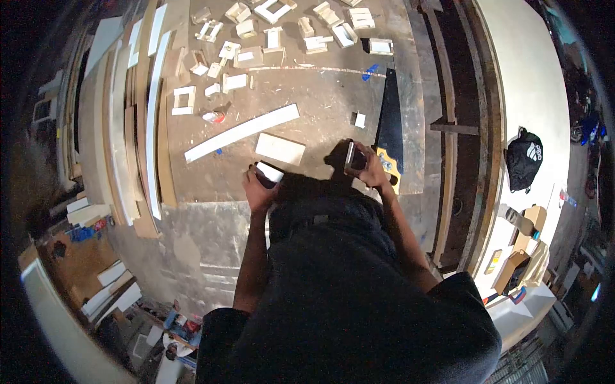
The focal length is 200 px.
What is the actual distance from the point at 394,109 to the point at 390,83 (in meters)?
0.086

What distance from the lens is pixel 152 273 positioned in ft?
5.225

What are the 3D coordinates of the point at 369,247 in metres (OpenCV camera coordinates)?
(0.122, 0.119, 0.391)

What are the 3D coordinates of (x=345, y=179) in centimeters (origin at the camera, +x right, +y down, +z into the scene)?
(10.8, -4.0, 63.9)

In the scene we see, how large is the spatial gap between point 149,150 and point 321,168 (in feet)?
2.317

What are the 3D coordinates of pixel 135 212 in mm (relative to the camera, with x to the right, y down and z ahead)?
(-850, 103, 669)

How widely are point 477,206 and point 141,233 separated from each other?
176.8cm

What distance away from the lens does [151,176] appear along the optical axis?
0.631 m

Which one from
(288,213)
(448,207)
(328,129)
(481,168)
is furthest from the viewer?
(448,207)

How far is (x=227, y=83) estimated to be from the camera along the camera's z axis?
54.1 cm

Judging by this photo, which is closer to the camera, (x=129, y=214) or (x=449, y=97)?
(x=129, y=214)

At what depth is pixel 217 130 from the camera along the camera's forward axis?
61.3 cm

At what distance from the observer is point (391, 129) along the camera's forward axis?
560 mm

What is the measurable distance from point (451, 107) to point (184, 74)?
142.3 centimetres

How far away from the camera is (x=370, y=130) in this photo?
574 mm

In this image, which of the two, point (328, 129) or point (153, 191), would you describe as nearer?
point (328, 129)

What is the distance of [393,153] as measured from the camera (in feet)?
1.899

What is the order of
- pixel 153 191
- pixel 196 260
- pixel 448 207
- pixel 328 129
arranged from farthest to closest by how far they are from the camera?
pixel 196 260, pixel 448 207, pixel 153 191, pixel 328 129

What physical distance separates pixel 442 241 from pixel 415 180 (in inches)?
41.05

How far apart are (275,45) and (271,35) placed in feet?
0.144

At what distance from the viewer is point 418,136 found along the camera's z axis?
564mm

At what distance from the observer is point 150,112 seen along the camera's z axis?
0.543 meters
